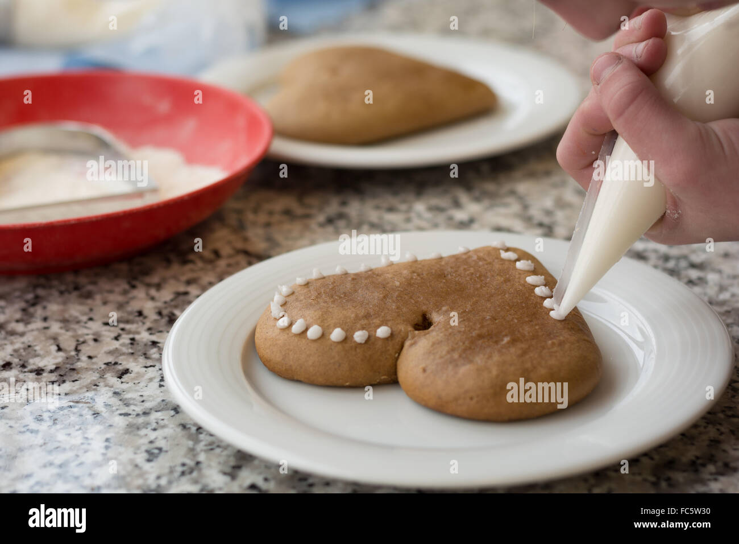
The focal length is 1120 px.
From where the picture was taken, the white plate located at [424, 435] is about 41.8 centimeters away.
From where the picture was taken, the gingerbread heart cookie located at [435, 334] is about 44.2 centimeters away.
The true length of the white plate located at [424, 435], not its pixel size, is 21.2 centimeters.
